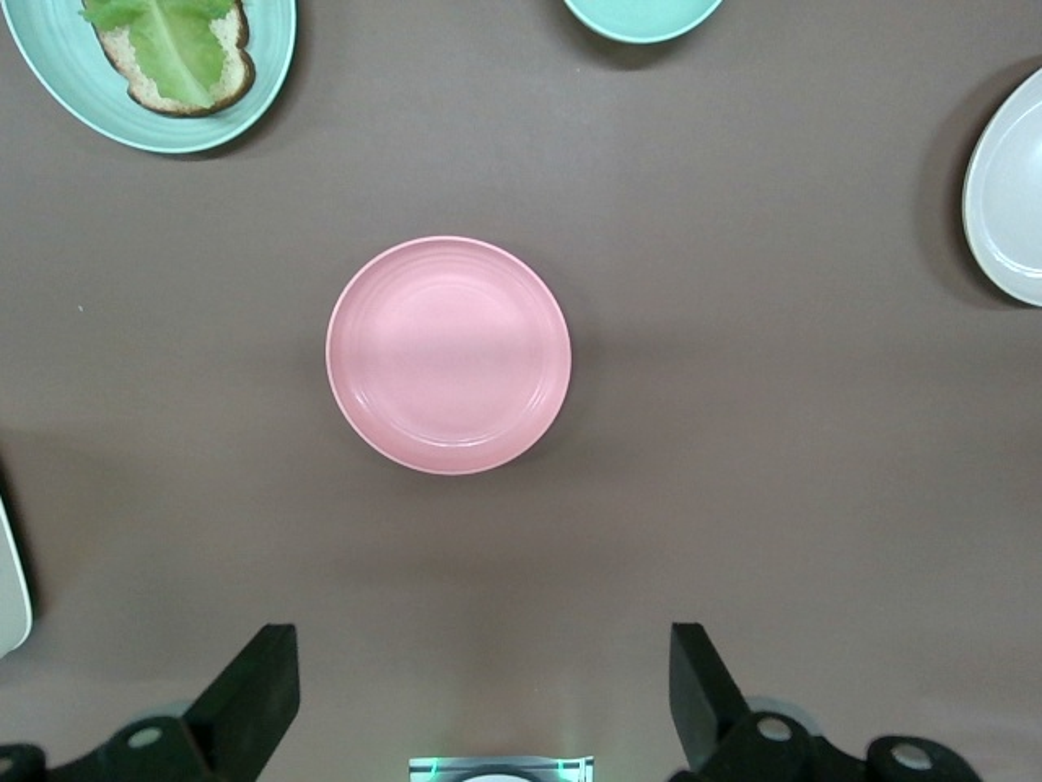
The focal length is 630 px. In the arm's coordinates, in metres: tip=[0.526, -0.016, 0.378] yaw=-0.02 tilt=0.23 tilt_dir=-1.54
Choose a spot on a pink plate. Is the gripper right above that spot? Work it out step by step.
Pink plate: pixel (446, 341)
Going straight down, the gripper lands at: (507, 328)
Offset right in the image ≈ -0.052 m
Offset up in the image ≈ -0.010 m
Image right, in the arm's axes = (cos(yaw), sin(yaw)) = (cos(-0.02), sin(-0.02)) = (1.000, -0.020)
Image up, in the arm's axes = (-sin(yaw), cos(yaw)) = (0.020, 1.000)
Move = offset right × image right + offset up × image up = -0.052 × (1.000, -0.020) + (-0.010) × (0.020, 1.000) = (-0.052, -0.009) m
Target = tip + move = (0.526, -0.016) + (-0.052, -0.009) = (0.474, -0.025) m
Distance to move = √((-0.052)² + (-0.009)²) = 0.053 m
Lined up (within 0.02 m)? 0.053 ≥ 0.02, so no
